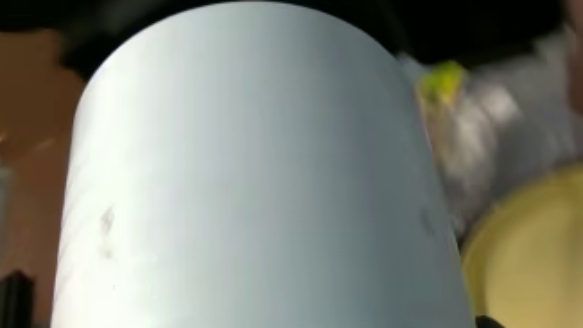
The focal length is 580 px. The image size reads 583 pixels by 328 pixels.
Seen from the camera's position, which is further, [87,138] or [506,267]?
[506,267]

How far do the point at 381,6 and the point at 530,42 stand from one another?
40 millimetres

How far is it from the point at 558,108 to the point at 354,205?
1.487 feet

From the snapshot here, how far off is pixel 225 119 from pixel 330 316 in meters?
0.03

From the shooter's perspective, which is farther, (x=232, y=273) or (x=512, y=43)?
(x=512, y=43)

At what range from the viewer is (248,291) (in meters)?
0.07

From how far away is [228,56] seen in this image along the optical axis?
91 mm

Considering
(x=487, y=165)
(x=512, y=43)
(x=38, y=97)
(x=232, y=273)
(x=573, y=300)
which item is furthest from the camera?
(x=38, y=97)

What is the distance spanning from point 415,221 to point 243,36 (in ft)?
0.13

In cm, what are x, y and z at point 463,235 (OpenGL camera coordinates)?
(12.4, -5.2, -43.1)

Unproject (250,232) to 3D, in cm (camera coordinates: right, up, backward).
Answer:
(-0.5, -0.9, -7.5)

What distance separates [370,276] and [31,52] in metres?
0.95

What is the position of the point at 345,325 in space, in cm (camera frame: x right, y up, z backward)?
(0.6, -1.9, -7.0)

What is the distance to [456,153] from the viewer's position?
0.47 meters

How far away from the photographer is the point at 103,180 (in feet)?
0.28

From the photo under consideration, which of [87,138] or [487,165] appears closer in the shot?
[87,138]

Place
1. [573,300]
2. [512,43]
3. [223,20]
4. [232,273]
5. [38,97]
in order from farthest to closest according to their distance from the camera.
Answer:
[38,97] → [573,300] → [512,43] → [223,20] → [232,273]

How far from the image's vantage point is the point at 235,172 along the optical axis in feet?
0.26

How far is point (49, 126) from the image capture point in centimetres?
97.9

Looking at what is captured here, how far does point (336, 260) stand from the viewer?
0.07 meters

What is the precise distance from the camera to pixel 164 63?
9.3 centimetres

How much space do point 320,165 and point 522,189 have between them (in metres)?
0.39

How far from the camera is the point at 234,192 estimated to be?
78 mm
